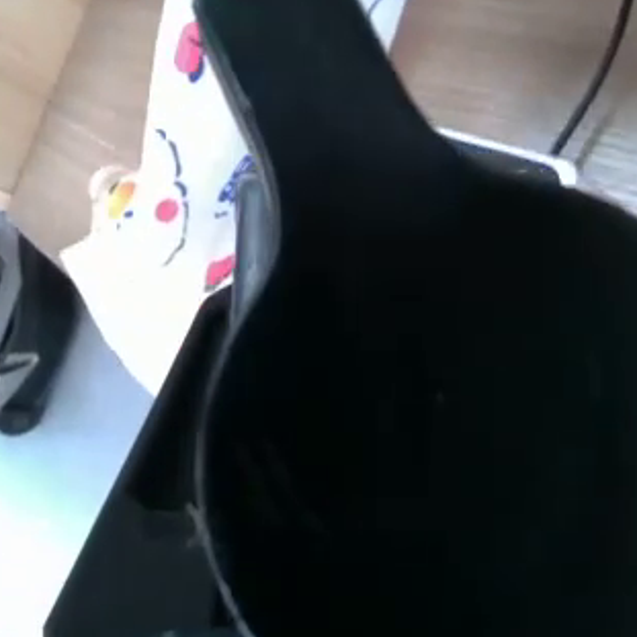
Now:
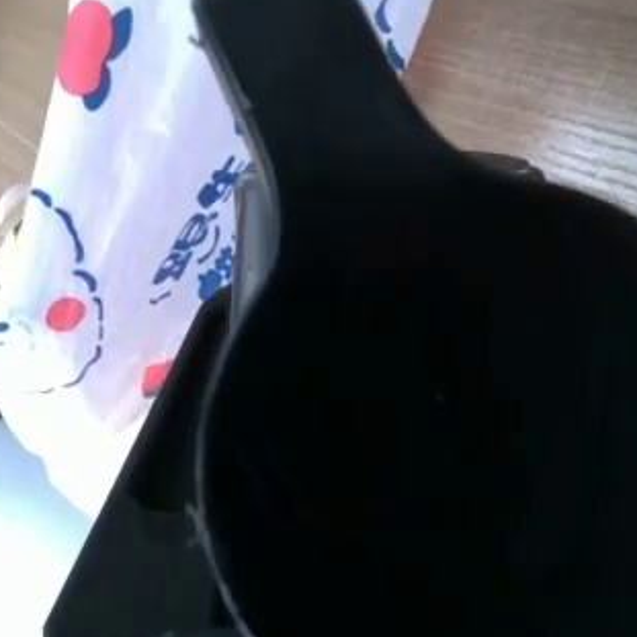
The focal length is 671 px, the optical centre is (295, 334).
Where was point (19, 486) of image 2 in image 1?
[47, 491]
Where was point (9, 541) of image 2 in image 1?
[36, 543]
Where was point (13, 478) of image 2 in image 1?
[42, 484]
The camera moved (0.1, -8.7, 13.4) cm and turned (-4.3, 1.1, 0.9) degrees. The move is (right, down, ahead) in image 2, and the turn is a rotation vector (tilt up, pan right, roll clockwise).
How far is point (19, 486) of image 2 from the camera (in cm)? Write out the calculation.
Match in image 1: (47, 491)
Lens distortion: small
Without the rotation = (47, 491) rotated by (4.3, -1.1, -0.9) degrees = (38, 444)
Disparity in y = 444 − 486 = -42 px
Pixels from centre = 444 − 334 = 110 px
Depth = (focal length × move down − pixels from centre × move ahead) ÷ disparity = (671 × (-8.7) − 110 × 13.4) ÷ (-42) = (-5837.7 − 1474) ÷ (-42) = -7311.7 ÷ (-42) = 174.1 cm
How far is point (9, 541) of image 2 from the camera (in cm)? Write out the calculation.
Match in image 1: (36, 543)
Lens distortion: small
Without the rotation = (36, 543) rotated by (4.3, -1.1, -0.9) degrees = (29, 494)
Disparity in y = 494 − 541 = -47 px
Pixels from centre = 494 − 334 = 160 px
Depth = (focal length × move down − pixels from centre × move ahead) ÷ disparity = (671 × (-8.7) − 160 × 13.4) ÷ (-47) = (-5837.7 − 2144) ÷ (-47) = -7981.7 ÷ (-47) = 169.8 cm
